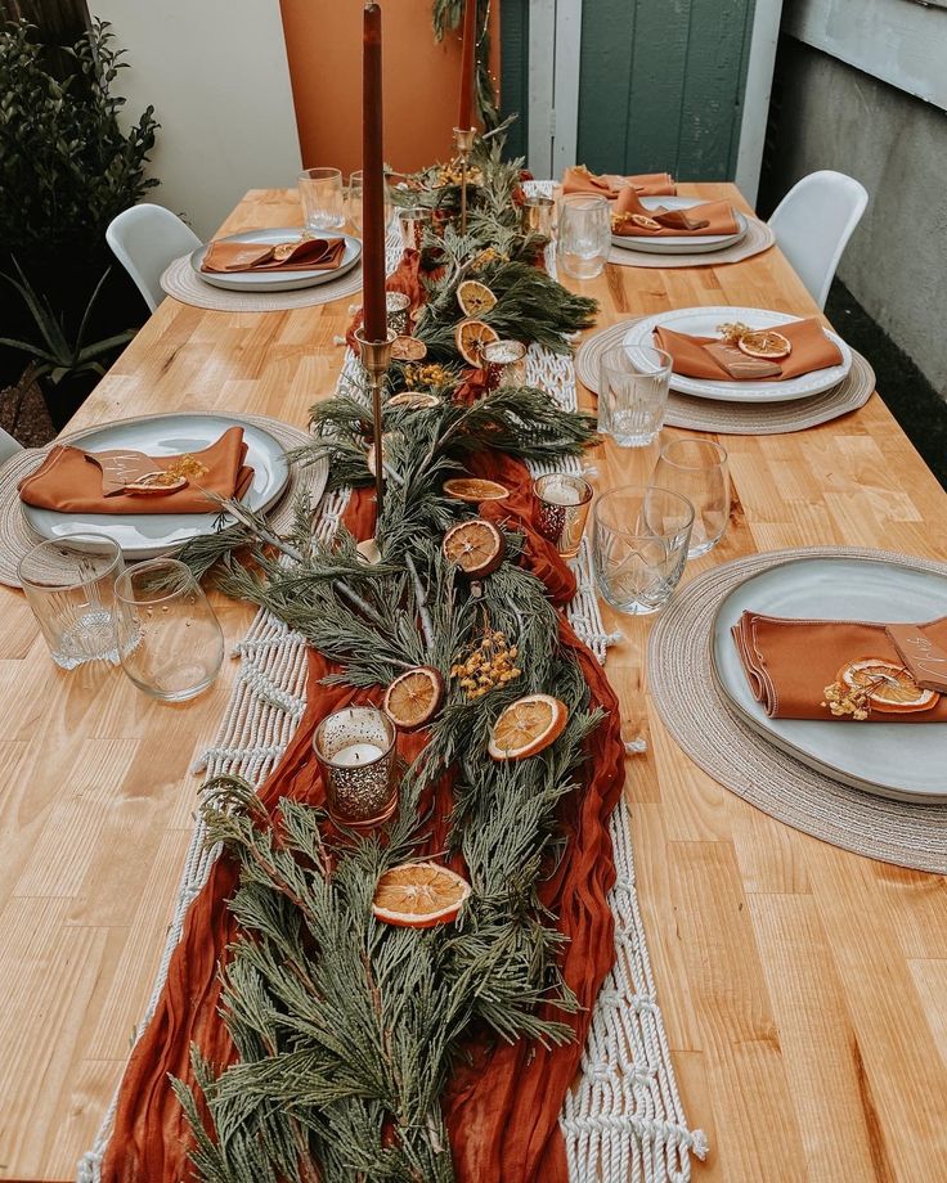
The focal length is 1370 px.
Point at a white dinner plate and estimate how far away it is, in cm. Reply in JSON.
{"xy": [167, 444], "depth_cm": 140.5}
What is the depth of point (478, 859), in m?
0.935
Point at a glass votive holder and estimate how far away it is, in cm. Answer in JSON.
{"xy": [358, 765], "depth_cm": 94.3}
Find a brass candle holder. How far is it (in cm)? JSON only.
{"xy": [376, 383], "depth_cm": 112.6}
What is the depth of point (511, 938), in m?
0.889
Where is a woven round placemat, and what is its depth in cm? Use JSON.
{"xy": [737, 412], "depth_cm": 148.4}
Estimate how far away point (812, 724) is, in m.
1.047
